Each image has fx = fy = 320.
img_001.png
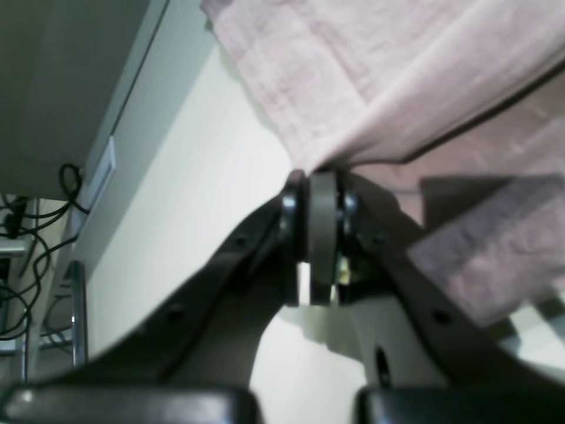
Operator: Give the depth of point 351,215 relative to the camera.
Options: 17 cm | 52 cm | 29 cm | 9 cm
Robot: 9 cm
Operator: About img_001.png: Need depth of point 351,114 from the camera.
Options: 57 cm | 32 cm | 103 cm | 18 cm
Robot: 18 cm
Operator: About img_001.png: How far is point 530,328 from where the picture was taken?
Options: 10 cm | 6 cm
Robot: 10 cm
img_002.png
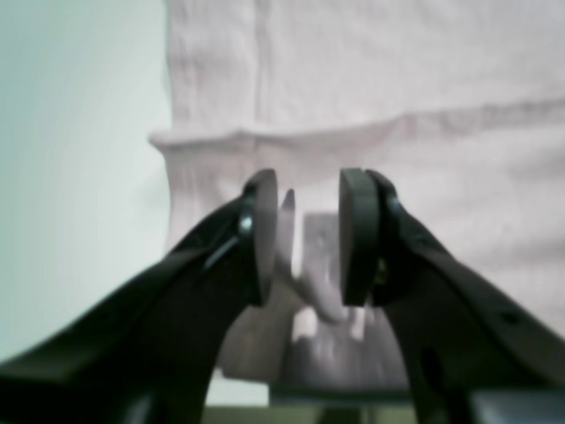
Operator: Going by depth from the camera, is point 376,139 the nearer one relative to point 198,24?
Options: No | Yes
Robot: Yes
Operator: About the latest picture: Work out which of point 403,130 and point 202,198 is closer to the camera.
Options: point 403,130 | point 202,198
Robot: point 403,130
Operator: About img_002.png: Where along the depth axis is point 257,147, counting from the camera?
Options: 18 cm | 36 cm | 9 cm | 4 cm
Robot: 18 cm
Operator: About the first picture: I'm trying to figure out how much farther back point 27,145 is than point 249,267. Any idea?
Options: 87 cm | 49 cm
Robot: 49 cm
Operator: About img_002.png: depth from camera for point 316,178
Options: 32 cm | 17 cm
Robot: 17 cm
